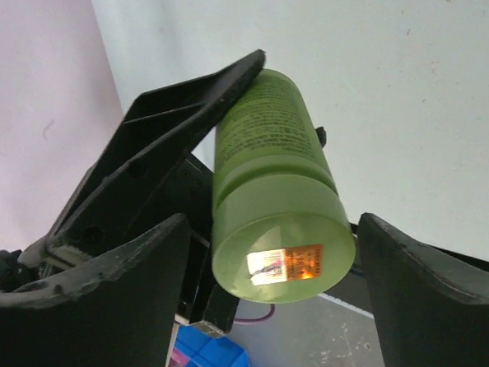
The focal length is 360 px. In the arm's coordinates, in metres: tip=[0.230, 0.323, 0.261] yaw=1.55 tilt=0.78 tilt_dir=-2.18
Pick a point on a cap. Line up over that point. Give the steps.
Cap: pixel (319, 229)
Spot straight below the gripper: (446, 101)
Offset right in the image: about 0.032 m, ignoring height (the point only appears left of the landing spot because of the viewpoint)
Offset up in the image: about 0.019 m, ignoring height (the point only appears below the landing spot because of the viewpoint)
Image right, in the arm's axes = (cos(yaw), sin(yaw)) = (cos(1.55), sin(1.55)) = (0.021, 1.000)
Image up, in the arm's axes = (-sin(yaw), cos(yaw)) = (-1.000, 0.021)
Move = offset right * image right + offset up * image up = 0.032 * (0.021, 1.000) + 0.019 * (-1.000, 0.021) = (-0.018, 0.032) m
Target = tip + move = (0.230, 0.323) + (-0.018, 0.032) = (0.212, 0.355) m
Length of the move = sqrt((-0.018)^2 + 0.032^2) = 0.037 m
Already lined up (within 0.02 m)? 0.037 >= 0.02, so no
